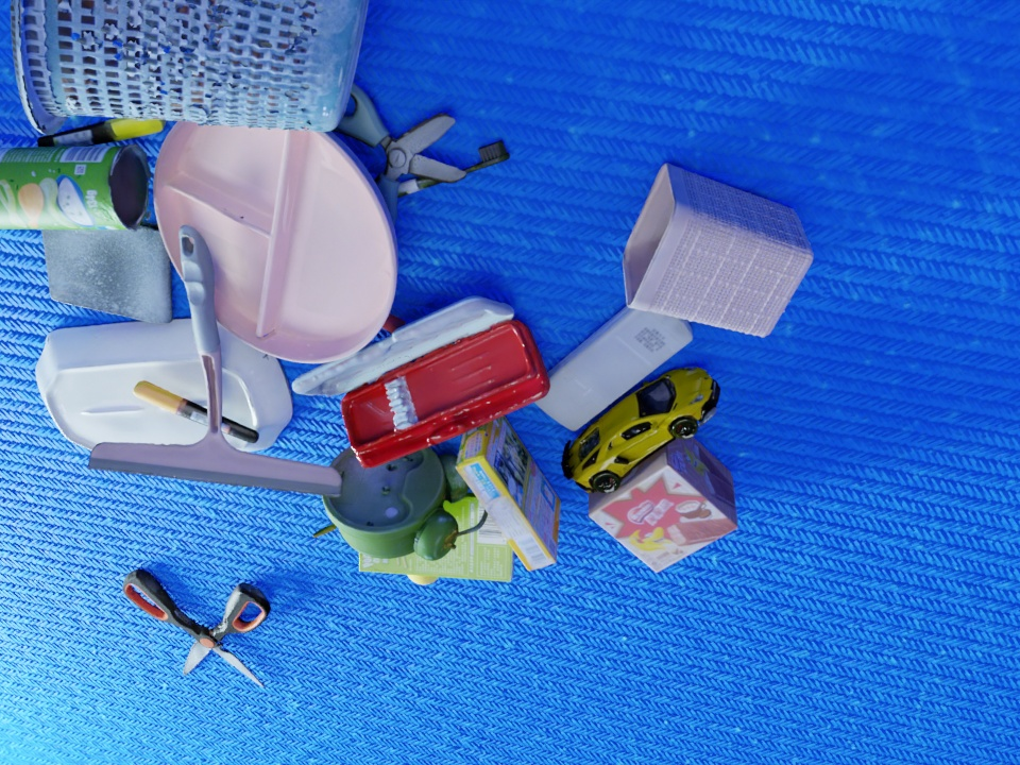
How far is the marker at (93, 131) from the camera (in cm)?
80.2
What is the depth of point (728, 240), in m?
0.690
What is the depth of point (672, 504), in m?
0.844
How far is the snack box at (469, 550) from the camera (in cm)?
97.2
